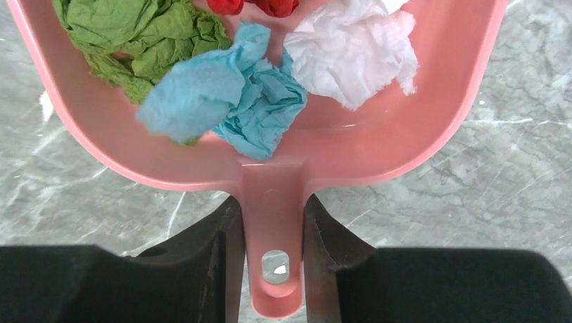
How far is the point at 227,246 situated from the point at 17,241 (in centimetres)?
17.4

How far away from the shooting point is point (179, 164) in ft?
0.390

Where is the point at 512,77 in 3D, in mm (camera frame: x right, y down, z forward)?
(147, -55, 195)

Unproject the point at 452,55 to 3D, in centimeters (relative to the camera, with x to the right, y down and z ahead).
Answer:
(5.8, -3.7, 10.5)

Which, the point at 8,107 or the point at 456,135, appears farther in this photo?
the point at 456,135

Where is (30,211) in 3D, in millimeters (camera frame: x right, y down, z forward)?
(-148, 29, 175)

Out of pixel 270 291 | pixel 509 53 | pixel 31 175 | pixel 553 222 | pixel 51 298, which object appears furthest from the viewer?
pixel 553 222

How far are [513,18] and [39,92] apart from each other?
0.264 metres

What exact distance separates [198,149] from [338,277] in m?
0.096

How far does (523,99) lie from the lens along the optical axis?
0.204 m

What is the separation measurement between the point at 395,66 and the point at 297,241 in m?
0.078

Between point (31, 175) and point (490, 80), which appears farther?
point (490, 80)

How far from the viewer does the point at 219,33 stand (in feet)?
0.368

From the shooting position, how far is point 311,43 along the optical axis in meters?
0.110

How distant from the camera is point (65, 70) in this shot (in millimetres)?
97

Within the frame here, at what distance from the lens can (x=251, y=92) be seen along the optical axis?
0.109 meters

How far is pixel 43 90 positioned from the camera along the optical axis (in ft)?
0.492

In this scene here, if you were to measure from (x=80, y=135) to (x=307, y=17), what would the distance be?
8.8 centimetres

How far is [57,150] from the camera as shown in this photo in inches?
6.44

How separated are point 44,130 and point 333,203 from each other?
174 mm

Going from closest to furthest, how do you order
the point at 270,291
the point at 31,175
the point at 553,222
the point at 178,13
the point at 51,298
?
1. the point at 51,298
2. the point at 178,13
3. the point at 270,291
4. the point at 31,175
5. the point at 553,222

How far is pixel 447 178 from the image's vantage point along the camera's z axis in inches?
8.68

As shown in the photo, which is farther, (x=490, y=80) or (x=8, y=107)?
(x=490, y=80)
